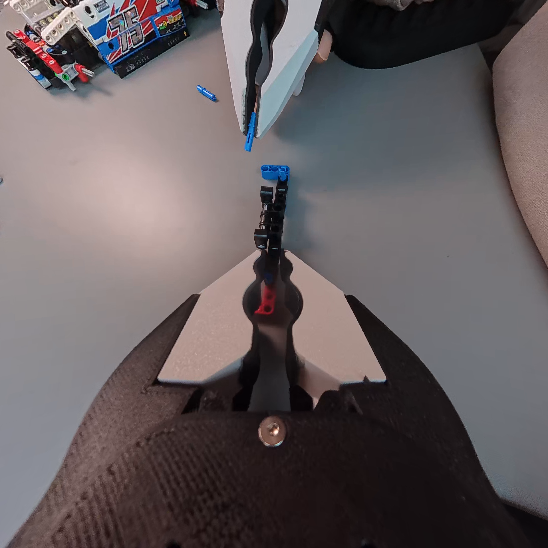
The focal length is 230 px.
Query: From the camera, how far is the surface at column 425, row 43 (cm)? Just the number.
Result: 21.8
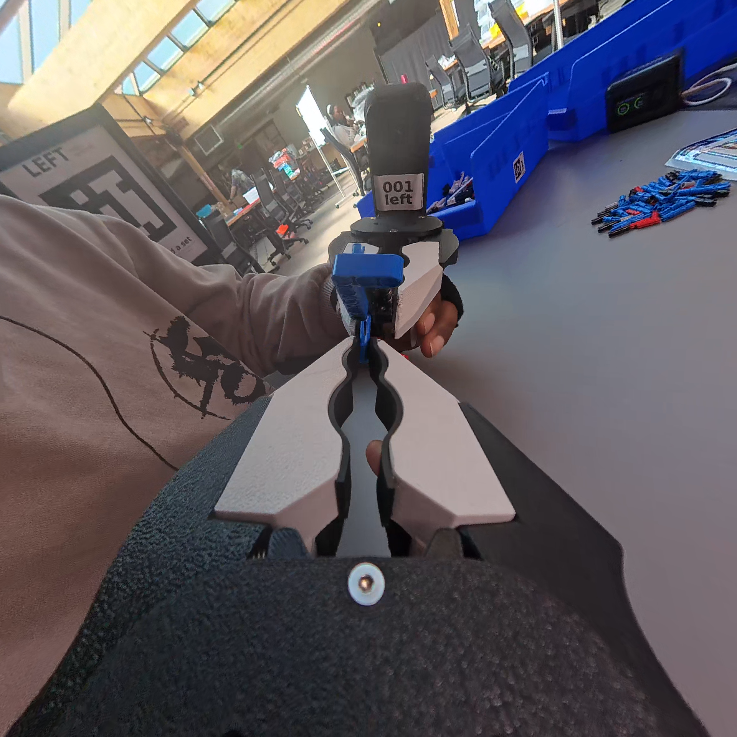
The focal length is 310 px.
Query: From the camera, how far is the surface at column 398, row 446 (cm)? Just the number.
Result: 7.9
